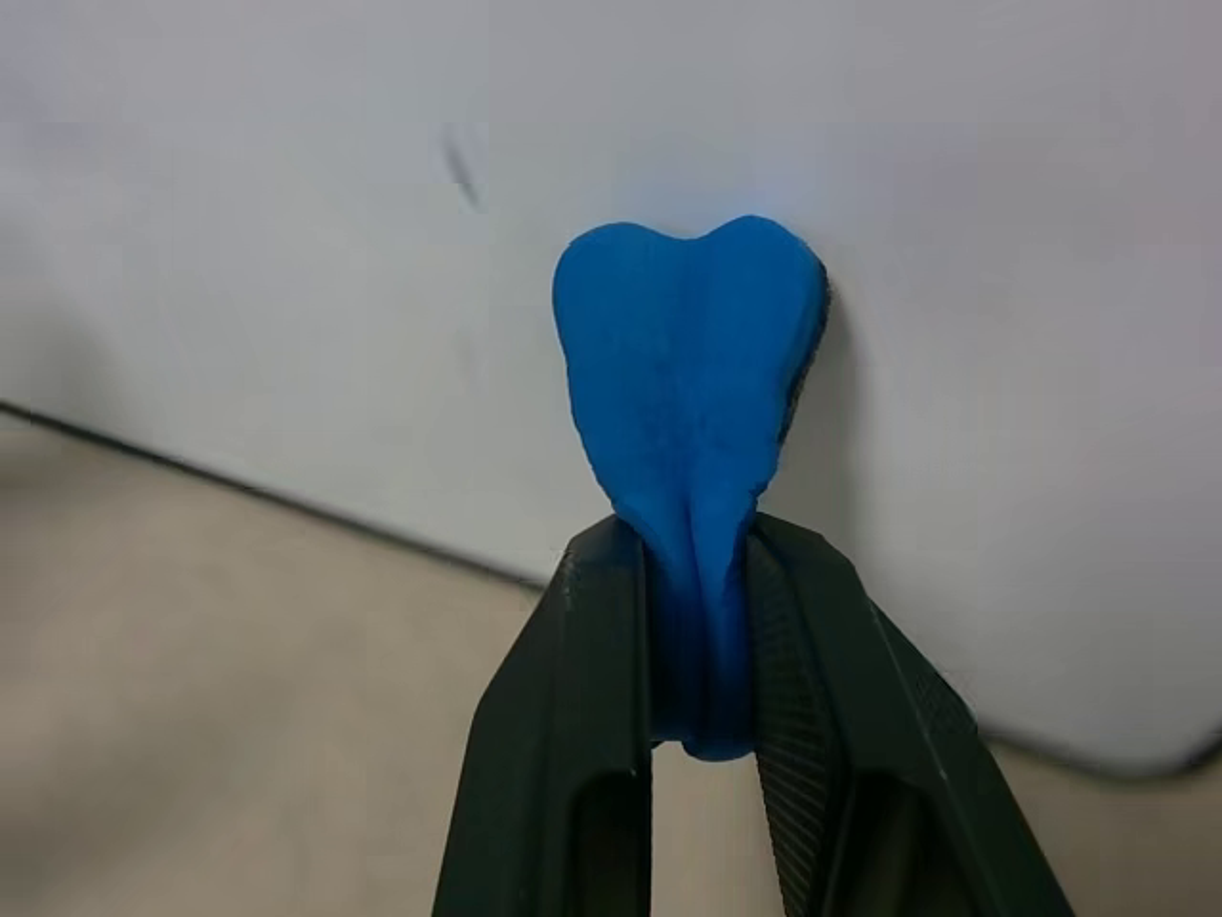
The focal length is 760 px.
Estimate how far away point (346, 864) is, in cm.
13.8
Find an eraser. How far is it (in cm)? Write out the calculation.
Location: (692, 383)
Endpoints: (687, 239), (716, 759)
Apparent span = √((716 - 687)² + (759 - 239)²) = 521 px
Real span ≈ 6.6 cm
Distance = focal length · real span / apparent span = 760 · 6.6 / 521 = 9.6 cm
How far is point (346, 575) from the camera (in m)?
0.174
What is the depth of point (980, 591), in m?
0.124
